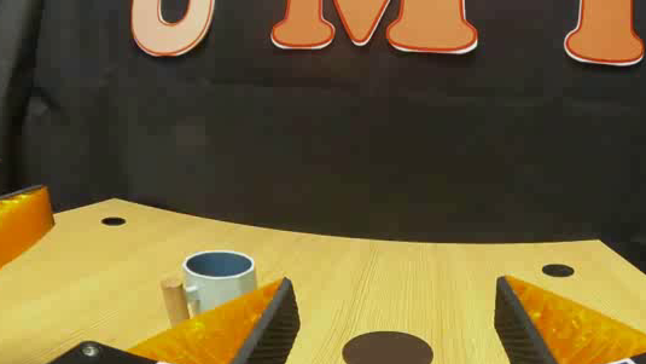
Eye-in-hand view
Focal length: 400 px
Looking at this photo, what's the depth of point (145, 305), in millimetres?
459 millimetres.
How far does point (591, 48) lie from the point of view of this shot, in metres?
0.501 metres.
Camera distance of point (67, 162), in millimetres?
930 millimetres.
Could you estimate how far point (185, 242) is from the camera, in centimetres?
71.0 centimetres.
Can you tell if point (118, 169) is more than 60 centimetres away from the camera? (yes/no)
Yes.
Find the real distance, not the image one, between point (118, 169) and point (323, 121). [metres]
0.604 metres.
